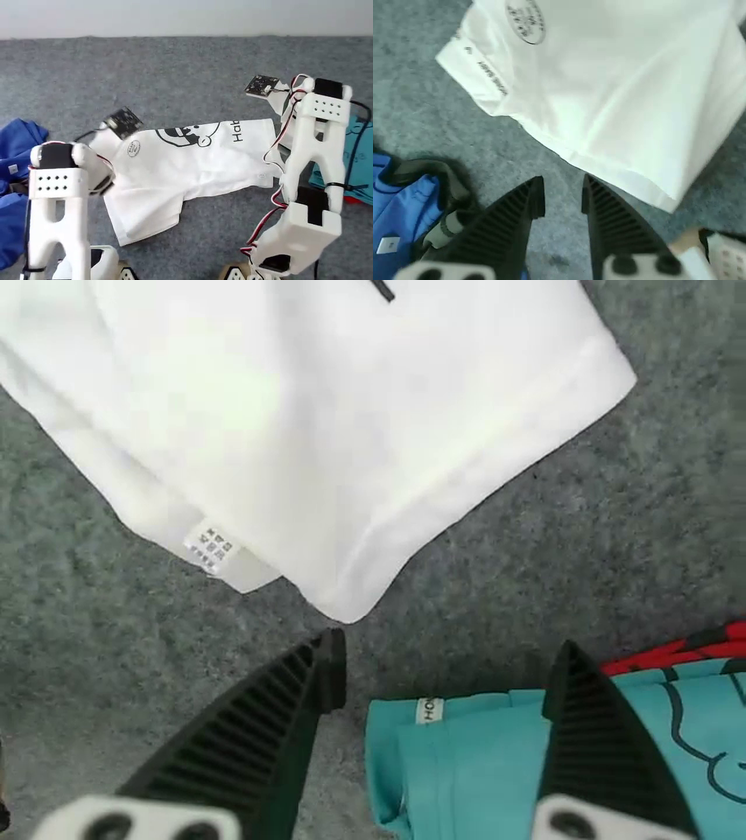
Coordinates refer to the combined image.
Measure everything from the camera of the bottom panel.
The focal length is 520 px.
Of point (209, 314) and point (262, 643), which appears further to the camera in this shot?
point (262, 643)

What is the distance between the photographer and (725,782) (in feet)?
0.593

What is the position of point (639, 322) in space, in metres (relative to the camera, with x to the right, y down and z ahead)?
(0.079, -0.074, 0.164)

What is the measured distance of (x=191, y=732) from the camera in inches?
3.61

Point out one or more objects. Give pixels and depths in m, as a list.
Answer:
- folded teal shirt (490, 770): 0.189 m

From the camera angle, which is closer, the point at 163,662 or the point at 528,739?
the point at 528,739

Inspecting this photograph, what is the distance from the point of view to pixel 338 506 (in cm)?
18.5

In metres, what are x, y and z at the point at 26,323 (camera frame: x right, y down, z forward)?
(-0.112, -0.074, 0.163)

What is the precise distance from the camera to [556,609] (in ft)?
0.681

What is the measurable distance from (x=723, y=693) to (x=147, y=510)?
0.209 m

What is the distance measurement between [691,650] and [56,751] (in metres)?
0.274

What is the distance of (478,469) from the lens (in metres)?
0.182

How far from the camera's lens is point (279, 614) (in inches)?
8.16

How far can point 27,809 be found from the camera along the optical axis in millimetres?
252

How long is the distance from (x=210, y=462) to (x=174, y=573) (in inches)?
1.99

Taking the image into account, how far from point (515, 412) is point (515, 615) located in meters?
0.079

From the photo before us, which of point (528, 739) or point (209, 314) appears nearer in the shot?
point (209, 314)

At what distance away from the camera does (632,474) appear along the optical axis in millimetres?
184
